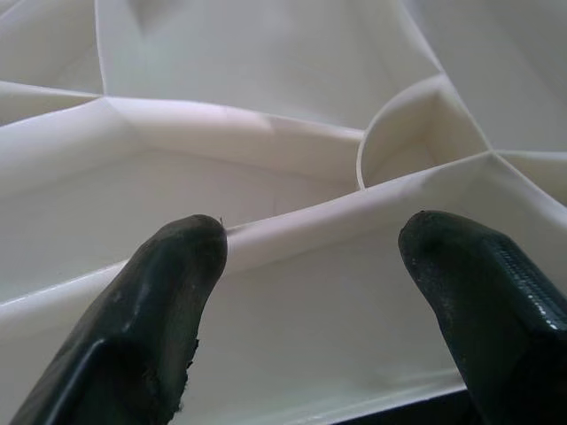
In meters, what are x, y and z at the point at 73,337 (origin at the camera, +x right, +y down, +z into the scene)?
(-0.034, 0.021, 0.056)

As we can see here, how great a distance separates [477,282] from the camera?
6.9cm

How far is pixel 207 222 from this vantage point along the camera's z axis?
3.59 inches

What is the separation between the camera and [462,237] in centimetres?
7.5

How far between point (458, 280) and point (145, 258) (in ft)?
0.21

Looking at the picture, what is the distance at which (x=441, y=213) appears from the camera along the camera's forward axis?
3.51 inches

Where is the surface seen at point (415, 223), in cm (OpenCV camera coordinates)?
(3.4, 0.4, 9.5)

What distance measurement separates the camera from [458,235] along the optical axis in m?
0.08

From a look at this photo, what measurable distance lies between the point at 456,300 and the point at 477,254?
0.045 ft

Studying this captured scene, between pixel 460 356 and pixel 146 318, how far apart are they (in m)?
0.07

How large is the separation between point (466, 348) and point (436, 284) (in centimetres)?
1.6

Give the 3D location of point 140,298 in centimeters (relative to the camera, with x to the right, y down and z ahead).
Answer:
(-2.5, 1.5, 6.0)

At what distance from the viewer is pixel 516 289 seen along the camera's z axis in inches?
2.39

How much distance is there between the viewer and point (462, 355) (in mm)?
76

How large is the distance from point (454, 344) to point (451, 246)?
0.073 feet

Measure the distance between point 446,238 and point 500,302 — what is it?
0.02 metres

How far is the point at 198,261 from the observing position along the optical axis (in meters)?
0.08

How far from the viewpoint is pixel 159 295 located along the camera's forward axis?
0.06 meters
